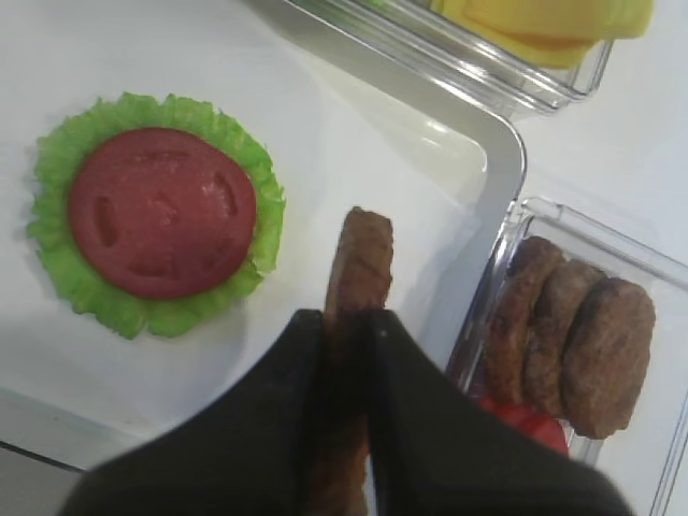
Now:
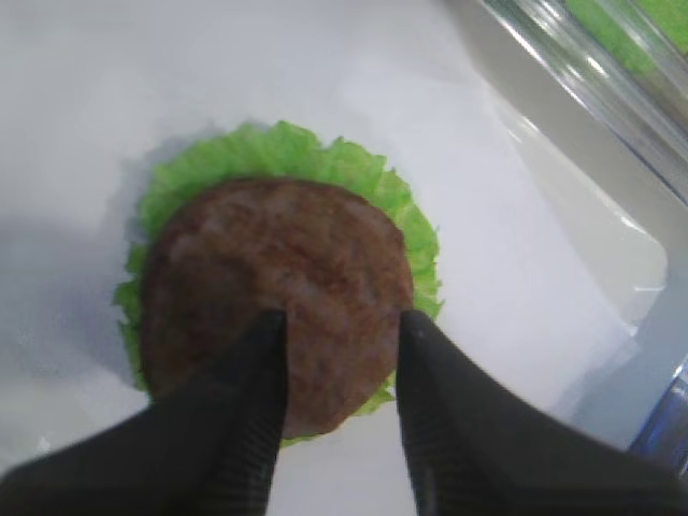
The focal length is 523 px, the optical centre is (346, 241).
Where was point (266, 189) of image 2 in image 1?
[117, 133]
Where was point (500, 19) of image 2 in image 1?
out of view
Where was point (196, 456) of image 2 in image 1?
on the gripper
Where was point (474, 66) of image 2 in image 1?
[281, 31]
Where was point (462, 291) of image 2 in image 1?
[314, 202]
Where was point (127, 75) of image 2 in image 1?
[18, 83]
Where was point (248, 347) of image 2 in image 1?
on the gripper
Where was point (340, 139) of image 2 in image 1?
[176, 95]
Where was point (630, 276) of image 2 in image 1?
[457, 170]
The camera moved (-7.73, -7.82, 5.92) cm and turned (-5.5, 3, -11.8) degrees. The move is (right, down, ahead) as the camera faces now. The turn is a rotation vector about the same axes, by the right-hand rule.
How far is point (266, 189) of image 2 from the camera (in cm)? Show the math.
In image 1: (117, 133)
Lens distortion: small
With the camera's turn undone = (117, 133) rotated by (5.5, -3, 11.8) degrees = (110, 26)
Disparity in y = 26 - 189 = -163 px
Pixels from centre = 26 - 241 = -215 px
Depth = (focal length · move down - pixels from centre · move ahead) / disparity = (523 · (-7.82) - (-215) · 5.92) / (-163) = (-4089.86 - (-1272.8)) / (-163) = -2817.06 / (-163) = 17.3 cm
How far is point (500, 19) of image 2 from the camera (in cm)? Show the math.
In image 1: out of view, so can't triangulate
Depth ≈ 20.1 cm
